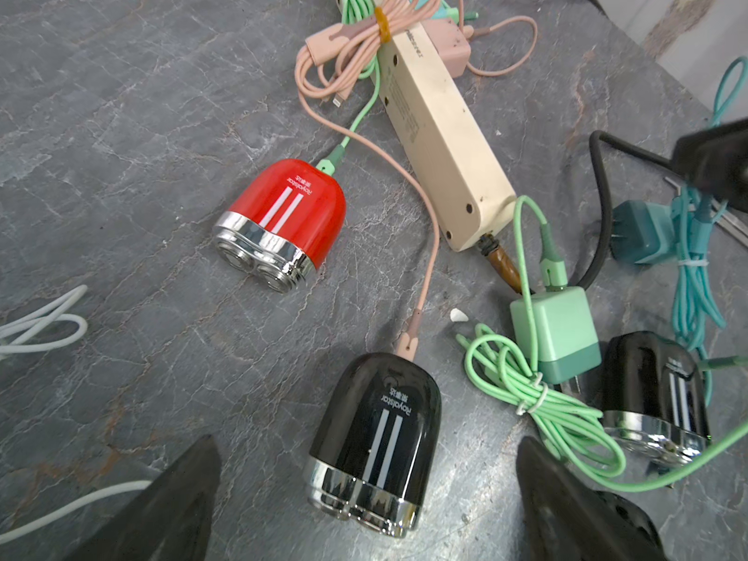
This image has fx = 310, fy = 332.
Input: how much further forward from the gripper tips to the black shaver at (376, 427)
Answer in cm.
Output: 3.2
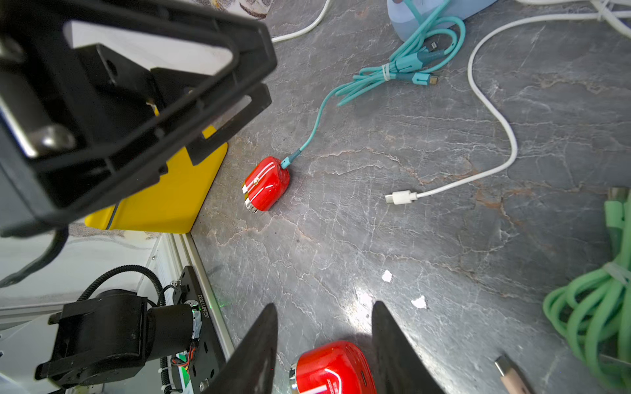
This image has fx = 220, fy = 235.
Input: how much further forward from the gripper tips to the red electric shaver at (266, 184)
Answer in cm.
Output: 18.7
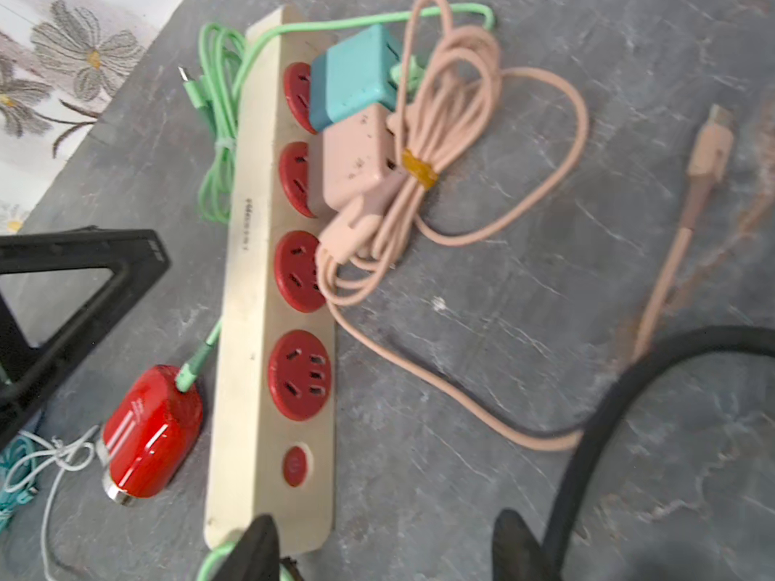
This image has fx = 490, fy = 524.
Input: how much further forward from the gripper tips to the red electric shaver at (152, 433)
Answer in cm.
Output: 14.3
